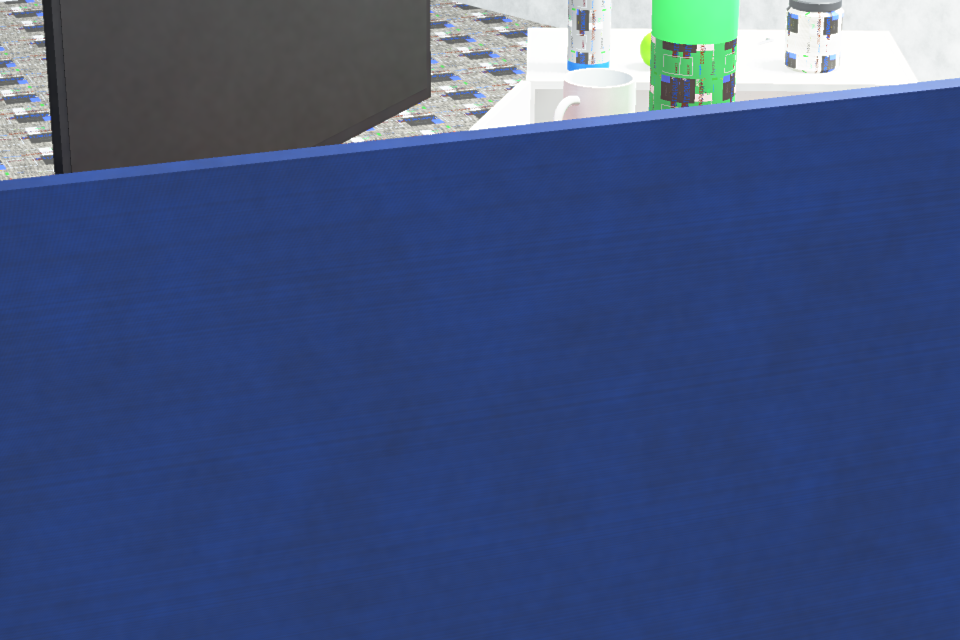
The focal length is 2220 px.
distance from camera to the spot at pixel <79, 454>? Give it in meters.
=> Somewhere near 1.39 m.
what is distance of the spot at pixel <705, 103> to the camera
Give it in meters.
=> It's about 2.24 m away.
Depth check: is the spot at pixel <714, 81> in front of the spot at pixel <68, 43> from the camera's point of view?
=> no
Is the spot at pixel <723, 89> less than 1 m from the camera?
=> no
Along the viewing direction, how far away is the spot at pixel <698, 235>? Give it in meters.
=> 1.50 m or so.
Find the distance between the spot at pixel <166, 320> and the camera. Give it in meters.
=> Looks like 1.38 m.
From the spot at pixel <68, 43>, how far is the spot at pixel <723, 89>? Give it in meters.
=> Around 0.87 m.
